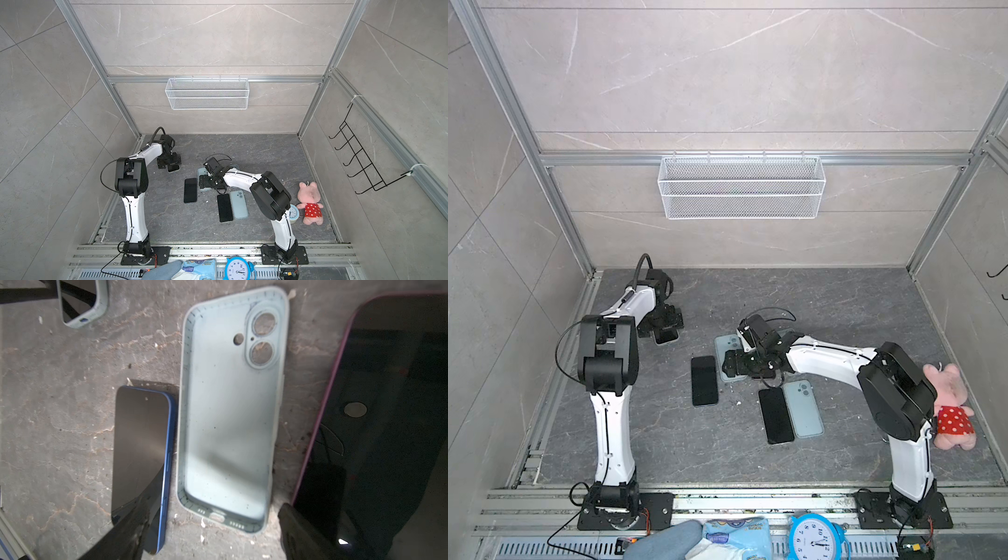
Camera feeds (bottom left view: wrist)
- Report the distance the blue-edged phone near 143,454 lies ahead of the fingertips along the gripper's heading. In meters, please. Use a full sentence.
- The remaining forward travel before the fingers are even with the blue-edged phone near 143,454 is 0.060 meters.
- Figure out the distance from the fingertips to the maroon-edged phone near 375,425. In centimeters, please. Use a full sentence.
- The Euclidean distance from the gripper fingertips to the maroon-edged phone near 375,425 is 9.8 centimeters.
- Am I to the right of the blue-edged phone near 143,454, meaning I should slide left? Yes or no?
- Yes
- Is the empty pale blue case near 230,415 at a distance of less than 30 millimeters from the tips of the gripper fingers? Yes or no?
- No
